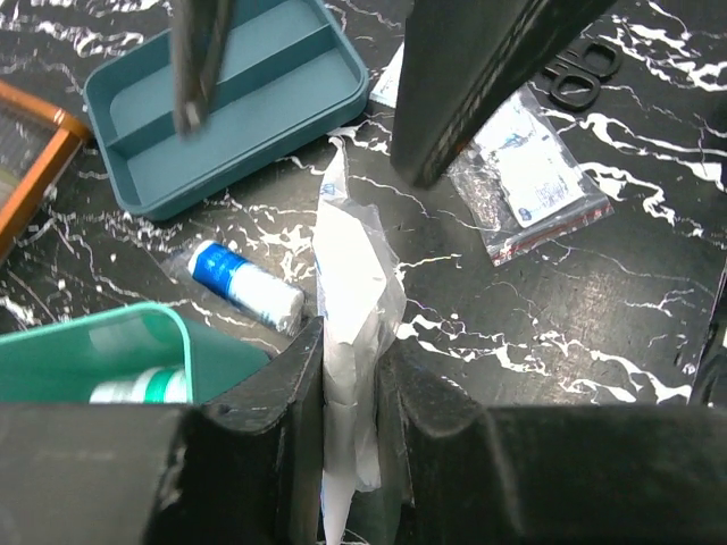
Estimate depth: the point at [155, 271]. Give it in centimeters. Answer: 34.8 cm
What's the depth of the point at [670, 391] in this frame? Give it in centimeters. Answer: 26.5 cm
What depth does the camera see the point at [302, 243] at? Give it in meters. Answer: 0.333 m
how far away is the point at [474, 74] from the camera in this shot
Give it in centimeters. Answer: 10.0 cm
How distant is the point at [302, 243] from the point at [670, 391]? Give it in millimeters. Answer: 257 mm
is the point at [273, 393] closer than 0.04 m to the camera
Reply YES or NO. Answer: NO
